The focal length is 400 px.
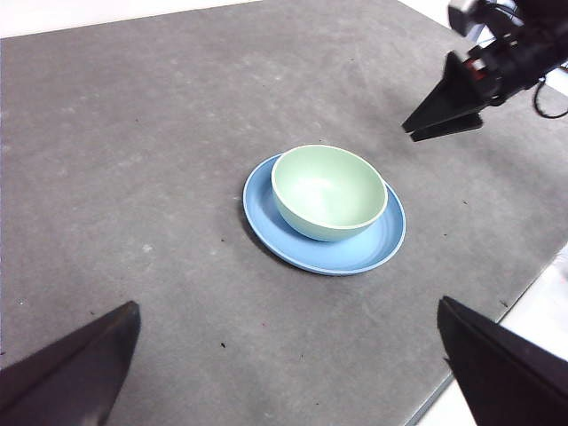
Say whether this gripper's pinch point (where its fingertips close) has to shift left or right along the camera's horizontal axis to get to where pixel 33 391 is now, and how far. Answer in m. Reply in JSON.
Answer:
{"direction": "left", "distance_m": 0.051}

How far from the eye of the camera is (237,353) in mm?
372

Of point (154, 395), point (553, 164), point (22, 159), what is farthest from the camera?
point (553, 164)

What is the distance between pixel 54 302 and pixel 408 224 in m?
0.405

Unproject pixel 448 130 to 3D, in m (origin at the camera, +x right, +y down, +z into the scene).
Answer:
(0.194, -0.102, 0.497)

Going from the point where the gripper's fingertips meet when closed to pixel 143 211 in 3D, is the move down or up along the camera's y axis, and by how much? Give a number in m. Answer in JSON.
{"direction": "up", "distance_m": 0.032}

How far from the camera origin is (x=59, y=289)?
0.383 metres

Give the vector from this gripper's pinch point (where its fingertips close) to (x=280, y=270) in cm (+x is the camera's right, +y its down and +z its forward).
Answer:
(-1.2, 3.3, 31.8)

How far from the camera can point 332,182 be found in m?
0.531

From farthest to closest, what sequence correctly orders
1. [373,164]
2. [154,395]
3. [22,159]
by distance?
1. [373,164]
2. [22,159]
3. [154,395]

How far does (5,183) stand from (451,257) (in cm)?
52.8

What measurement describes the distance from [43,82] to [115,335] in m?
0.617

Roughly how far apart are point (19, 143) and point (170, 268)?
268mm

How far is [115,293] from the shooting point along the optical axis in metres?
0.390

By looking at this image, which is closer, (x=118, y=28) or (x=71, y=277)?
(x=71, y=277)

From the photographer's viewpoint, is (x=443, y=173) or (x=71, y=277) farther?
(x=443, y=173)

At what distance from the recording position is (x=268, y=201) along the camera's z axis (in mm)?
501

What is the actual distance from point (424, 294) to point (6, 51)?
70.7 centimetres

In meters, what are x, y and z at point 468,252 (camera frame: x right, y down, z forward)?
(0.223, 0.049, 0.508)

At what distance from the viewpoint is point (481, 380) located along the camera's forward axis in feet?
0.320

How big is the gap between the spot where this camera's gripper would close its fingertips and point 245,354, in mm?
272

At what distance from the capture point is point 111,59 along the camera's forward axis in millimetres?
659

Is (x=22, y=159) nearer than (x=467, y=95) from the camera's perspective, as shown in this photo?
No

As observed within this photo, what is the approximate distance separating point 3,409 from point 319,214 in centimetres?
44.1

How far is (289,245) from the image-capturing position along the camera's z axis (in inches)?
18.12

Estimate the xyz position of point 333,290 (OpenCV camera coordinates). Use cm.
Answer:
(4.6, 8.4, 43.6)

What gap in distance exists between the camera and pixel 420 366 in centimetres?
39.5
